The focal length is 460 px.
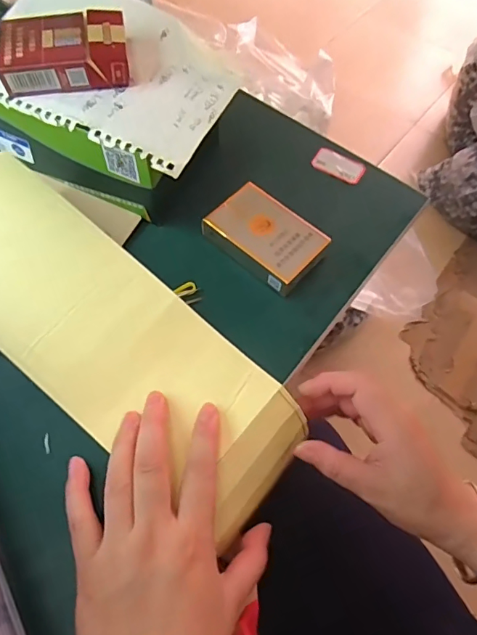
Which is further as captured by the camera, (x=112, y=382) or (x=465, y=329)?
(x=465, y=329)

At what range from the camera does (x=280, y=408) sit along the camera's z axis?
1.073 ft

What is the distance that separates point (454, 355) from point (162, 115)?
1.008 metres

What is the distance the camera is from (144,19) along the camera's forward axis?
0.367 metres

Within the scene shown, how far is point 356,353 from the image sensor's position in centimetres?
108.3

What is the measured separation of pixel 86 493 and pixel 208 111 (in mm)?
273

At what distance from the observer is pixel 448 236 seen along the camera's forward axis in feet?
4.169

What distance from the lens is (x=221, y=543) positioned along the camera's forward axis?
0.984 ft

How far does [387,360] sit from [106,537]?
0.933m

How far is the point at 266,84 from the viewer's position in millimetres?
993

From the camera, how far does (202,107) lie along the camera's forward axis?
335 millimetres

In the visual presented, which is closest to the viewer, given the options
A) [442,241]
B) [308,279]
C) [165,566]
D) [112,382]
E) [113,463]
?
[165,566]

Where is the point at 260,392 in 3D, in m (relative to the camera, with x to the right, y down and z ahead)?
(0.016, 0.053, 0.325)

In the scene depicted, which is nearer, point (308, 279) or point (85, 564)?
point (85, 564)

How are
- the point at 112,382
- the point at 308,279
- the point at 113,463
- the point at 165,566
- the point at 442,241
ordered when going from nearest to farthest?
the point at 165,566, the point at 113,463, the point at 112,382, the point at 308,279, the point at 442,241

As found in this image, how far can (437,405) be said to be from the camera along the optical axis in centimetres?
104.0

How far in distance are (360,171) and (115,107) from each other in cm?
22.4

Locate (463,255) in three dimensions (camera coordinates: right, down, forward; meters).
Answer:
(0.637, -0.177, 1.274)

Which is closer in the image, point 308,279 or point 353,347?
point 308,279

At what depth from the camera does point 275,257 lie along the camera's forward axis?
350mm

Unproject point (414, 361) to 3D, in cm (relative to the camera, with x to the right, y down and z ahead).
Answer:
(43.2, 10.8, 111.3)

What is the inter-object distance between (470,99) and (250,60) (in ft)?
2.275

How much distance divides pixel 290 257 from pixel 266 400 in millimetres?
110
